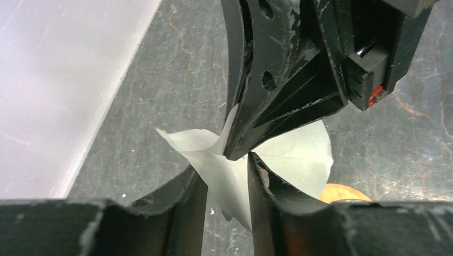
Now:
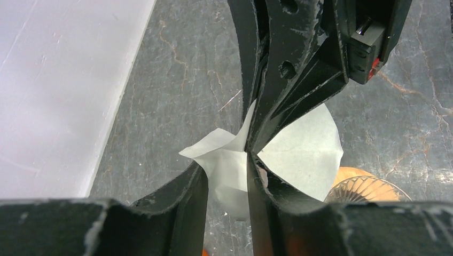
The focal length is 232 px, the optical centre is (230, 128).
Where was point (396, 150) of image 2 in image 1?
[394, 172]
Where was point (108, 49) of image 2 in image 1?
[114, 28]
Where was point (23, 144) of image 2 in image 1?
[14, 115]
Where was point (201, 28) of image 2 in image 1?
[212, 18]
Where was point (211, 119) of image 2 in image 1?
[210, 114]
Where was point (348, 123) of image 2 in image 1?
[348, 138]
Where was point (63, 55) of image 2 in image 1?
[67, 29]
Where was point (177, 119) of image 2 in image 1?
[175, 109]
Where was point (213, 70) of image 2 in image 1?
[219, 64]
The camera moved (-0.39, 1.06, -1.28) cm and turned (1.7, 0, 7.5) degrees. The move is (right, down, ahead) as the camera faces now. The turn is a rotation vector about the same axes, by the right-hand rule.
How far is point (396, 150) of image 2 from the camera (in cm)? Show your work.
Same point in image 1: (394, 172)
Lens distortion: small
With the camera's turn undone = (394, 172) rotated by (-1.7, 0, -7.5) degrees = (400, 157)
Shift in y = 157 - 150 = 7 px, too small to triangulate
Estimated depth: about 37.3 cm
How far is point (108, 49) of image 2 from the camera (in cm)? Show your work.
Same point in image 1: (114, 28)
Lens distortion: small
With the camera's turn undone = (114, 28) rotated by (-1.7, 0, -7.5) degrees = (104, 52)
Shift in x = 104 - 108 = -4 px, too small to triangulate
Estimated depth: about 59.4 cm
